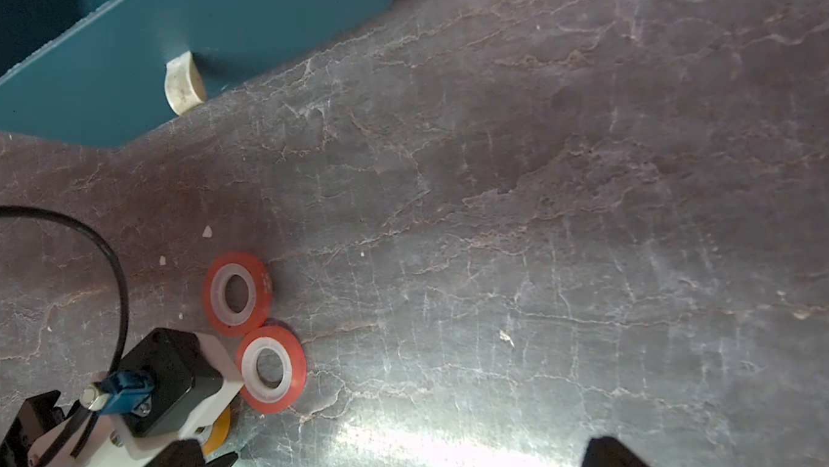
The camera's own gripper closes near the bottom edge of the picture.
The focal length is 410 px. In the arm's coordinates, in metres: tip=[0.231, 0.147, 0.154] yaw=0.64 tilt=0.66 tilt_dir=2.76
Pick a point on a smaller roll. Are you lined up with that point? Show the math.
Smaller roll: at (273, 338)
Where the gripper would land if lowered vertically: (486, 350)
Error right in the image: about -0.136 m
Error up in the image: about -0.001 m
Image right, in the arm's axes = (cos(yaw), sin(yaw)) = (cos(0.64), sin(0.64)) = (0.802, 0.597)
Image up, in the arm's axes = (-sin(yaw), cos(yaw)) = (-0.597, 0.802)
Move = error right * image right + error up * image up = -0.136 * (0.802, 0.597) + (-0.001) * (-0.597, 0.802) = (-0.108, -0.082) m
Goal = tip + move = (0.231, 0.147) + (-0.108, -0.082) = (0.123, 0.065) m
Distance to move = sqrt((-0.108)^2 + (-0.082)^2) = 0.136 m
Lined up (within 0.02 m)? 0.136 >= 0.02, so no
